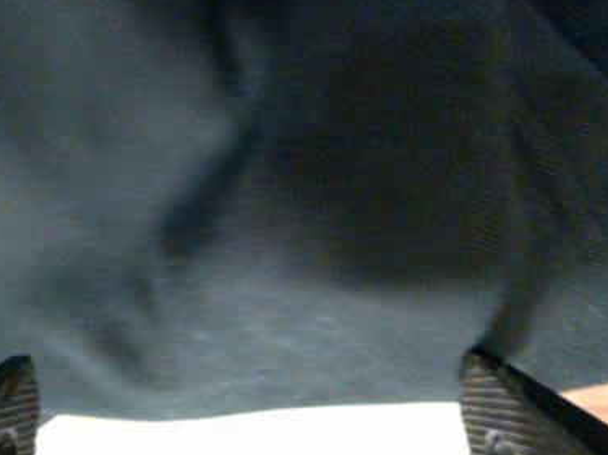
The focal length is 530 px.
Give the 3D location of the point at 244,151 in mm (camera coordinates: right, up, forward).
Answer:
(-11, 14, 94)

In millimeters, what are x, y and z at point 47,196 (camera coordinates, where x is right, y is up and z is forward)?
(-54, 7, 106)

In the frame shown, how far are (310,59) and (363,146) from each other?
1.8 centimetres

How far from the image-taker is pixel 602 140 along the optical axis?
94mm

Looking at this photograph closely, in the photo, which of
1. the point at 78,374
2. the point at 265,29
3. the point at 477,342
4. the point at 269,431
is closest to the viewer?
the point at 265,29

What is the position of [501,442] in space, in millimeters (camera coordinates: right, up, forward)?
(29, -32, 82)

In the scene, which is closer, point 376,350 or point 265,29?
point 265,29

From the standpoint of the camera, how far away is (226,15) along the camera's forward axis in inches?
3.32

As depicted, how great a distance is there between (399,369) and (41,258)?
8.5cm

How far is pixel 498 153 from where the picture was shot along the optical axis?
9.1 centimetres

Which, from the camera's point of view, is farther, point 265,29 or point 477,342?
point 477,342

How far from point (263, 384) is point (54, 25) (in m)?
0.091

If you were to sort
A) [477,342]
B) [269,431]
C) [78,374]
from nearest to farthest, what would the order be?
1. [477,342]
2. [78,374]
3. [269,431]

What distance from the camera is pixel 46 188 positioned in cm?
10.5

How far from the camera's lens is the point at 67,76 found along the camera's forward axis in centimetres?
9.2

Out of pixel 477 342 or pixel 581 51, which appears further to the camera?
pixel 477 342

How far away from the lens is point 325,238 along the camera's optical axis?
98 mm

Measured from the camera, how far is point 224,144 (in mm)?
95

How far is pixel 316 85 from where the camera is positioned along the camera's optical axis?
8.6cm

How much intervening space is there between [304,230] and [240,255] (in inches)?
0.52

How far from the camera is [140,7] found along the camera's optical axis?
83 mm

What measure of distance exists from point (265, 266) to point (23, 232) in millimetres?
57

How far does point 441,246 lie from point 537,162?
0.022 metres
